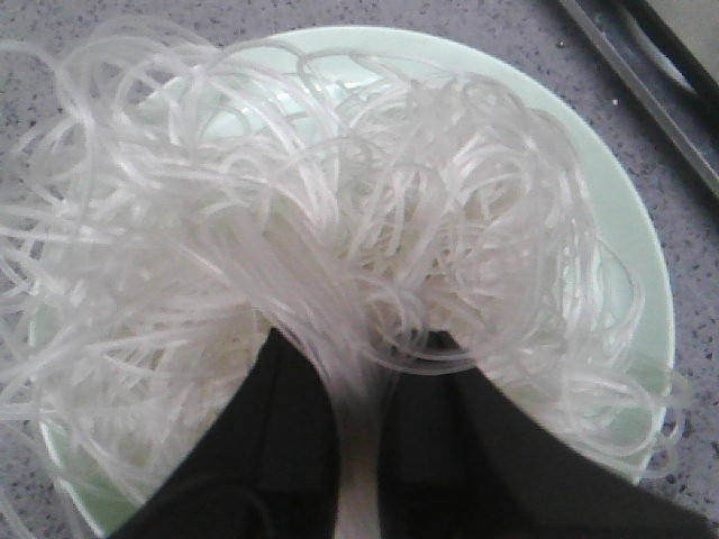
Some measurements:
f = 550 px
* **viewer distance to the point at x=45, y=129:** 7.9 inches
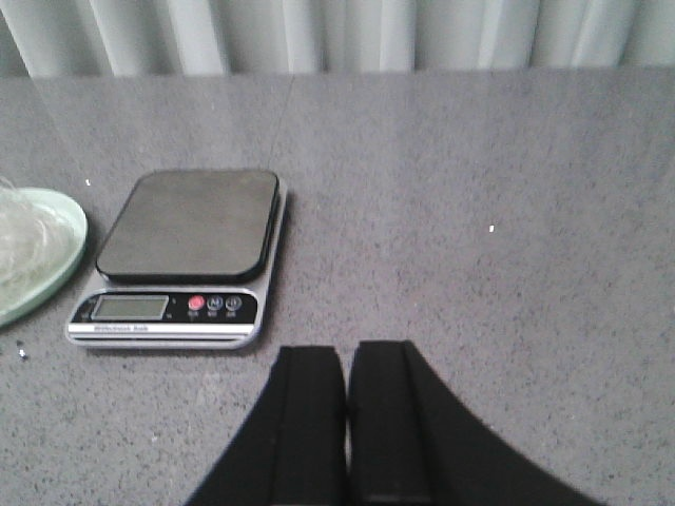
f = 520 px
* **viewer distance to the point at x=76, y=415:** 14.3 inches
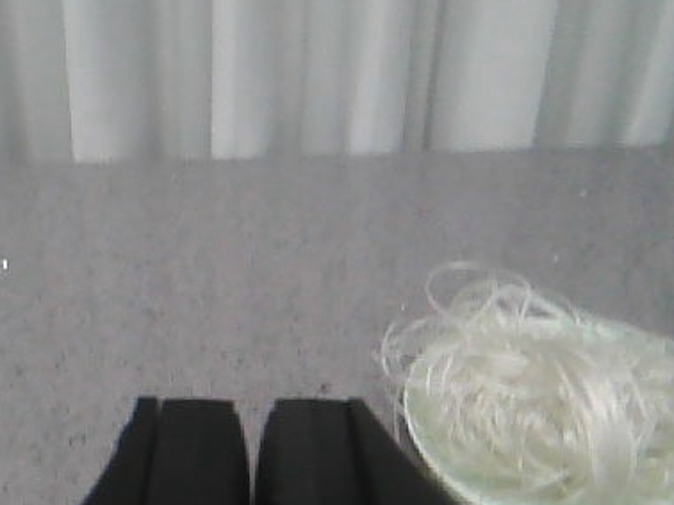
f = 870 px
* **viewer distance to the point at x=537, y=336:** 17.9 inches
